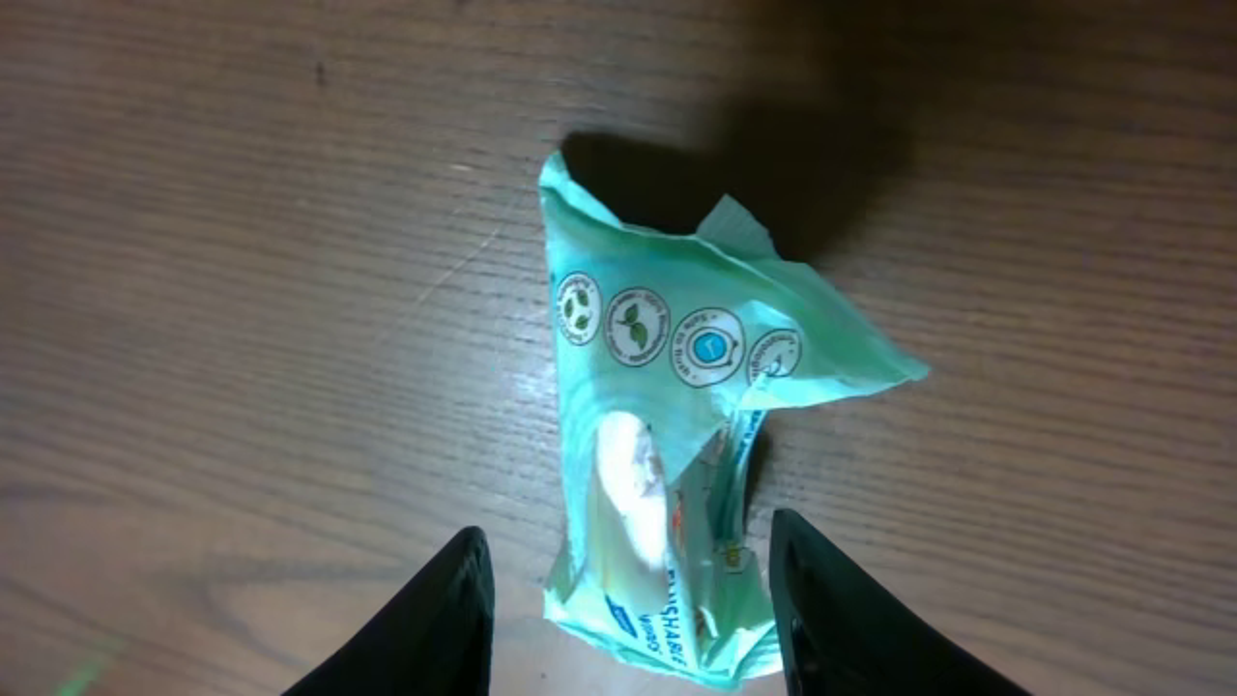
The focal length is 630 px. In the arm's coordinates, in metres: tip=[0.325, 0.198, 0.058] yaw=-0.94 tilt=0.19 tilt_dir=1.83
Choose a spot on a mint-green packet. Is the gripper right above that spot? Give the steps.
Mint-green packet: at (710, 337)
Spot straight below the gripper: (636, 483)
Gap right in the image ≈ 0.012 m
Gap up in the image ≈ 0.030 m
Image right, in the arm's axes = (cos(yaw), sin(yaw)) = (cos(-0.94), sin(-0.94)) = (0.590, -0.808)
Image up, in the arm's axes = (-sin(yaw), cos(yaw)) = (0.808, 0.590)
Move = gap right × image right + gap up × image up = 0.012 × (0.590, -0.808) + 0.030 × (0.808, 0.590) = (0.031, 0.008) m
Target = tip + move = (0.325, 0.198) + (0.031, 0.008) = (0.356, 0.206) m
Distance to move = √(0.031² + 0.008²) = 0.032 m
Lined up (within 0.02 m)? 0.032 ≥ 0.02, so no
